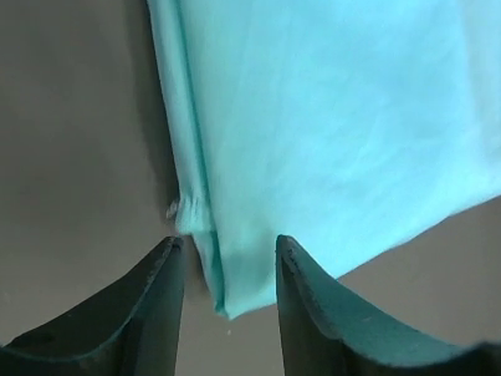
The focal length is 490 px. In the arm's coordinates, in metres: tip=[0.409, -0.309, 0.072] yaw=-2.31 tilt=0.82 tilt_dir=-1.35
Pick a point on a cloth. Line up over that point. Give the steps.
Cloth: at (356, 36)
Where the gripper would land: (157, 208)
Offset right in the picture ≈ 0.079 m
Offset up in the picture ≈ 0.066 m
Picture right, in the arm's axes = (cos(yaw), sin(yaw)) = (cos(-2.31), sin(-2.31)) = (-0.674, -0.739)
Picture up, in the arm's axes = (-sin(yaw), cos(yaw)) = (0.739, -0.674)
Move = offset right × picture right + offset up × picture up = 0.079 × (-0.674, -0.739) + 0.066 × (0.739, -0.674) = (-0.004, -0.103) m
New position = tip + move = (0.409, -0.309) + (-0.004, -0.103) = (0.405, -0.412) m
Length of the move = √((-0.004)² + (-0.103)²) = 0.103 m
Already lined up (within 0.02 m)? 0.103 ≥ 0.02, so no
